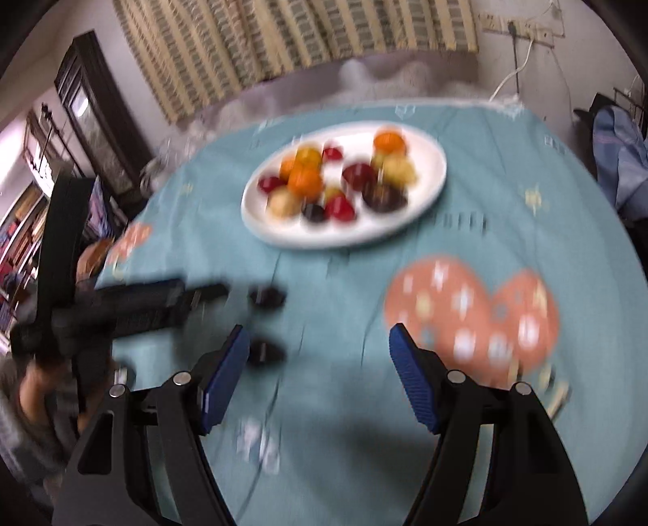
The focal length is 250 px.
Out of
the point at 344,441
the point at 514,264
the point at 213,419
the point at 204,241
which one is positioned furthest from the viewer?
the point at 204,241

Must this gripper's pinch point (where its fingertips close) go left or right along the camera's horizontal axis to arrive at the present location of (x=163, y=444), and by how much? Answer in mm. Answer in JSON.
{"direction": "left", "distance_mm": 42}

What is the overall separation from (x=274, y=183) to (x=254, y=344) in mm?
199

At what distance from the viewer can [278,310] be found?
0.725 feet

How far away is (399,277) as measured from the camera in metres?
0.21

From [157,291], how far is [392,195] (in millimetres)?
213

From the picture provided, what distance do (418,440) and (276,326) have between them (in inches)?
5.83

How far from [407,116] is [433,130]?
0.09m

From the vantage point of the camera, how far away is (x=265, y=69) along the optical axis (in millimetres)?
692

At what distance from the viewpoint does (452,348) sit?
0.501 ft

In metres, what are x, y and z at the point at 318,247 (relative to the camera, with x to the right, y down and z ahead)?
(-0.002, -0.016, 0.246)

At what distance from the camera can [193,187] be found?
464 millimetres

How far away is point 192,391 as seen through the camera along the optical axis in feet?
0.23

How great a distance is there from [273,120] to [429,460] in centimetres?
71.8

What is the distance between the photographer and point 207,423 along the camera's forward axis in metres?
0.06

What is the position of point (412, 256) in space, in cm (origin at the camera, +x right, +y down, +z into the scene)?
(8.3, -0.7, 21.7)

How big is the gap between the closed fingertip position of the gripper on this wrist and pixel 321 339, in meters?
0.07

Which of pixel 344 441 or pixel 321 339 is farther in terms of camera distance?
pixel 321 339

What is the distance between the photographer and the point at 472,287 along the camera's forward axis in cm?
17.3

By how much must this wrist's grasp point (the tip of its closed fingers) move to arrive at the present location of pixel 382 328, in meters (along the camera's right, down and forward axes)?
(0.045, 0.012, 0.049)

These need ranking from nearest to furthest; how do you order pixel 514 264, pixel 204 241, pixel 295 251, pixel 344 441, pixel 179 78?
1. pixel 344 441
2. pixel 514 264
3. pixel 295 251
4. pixel 204 241
5. pixel 179 78

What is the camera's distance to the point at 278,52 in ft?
2.02

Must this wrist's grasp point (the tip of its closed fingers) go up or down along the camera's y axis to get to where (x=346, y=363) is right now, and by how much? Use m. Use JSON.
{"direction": "down", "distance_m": 0.036}

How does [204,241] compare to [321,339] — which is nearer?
[321,339]

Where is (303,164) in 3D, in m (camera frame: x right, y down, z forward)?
(-0.023, -0.134, 0.316)

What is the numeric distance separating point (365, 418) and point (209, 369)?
11.8cm

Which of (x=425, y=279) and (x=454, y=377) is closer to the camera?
(x=454, y=377)
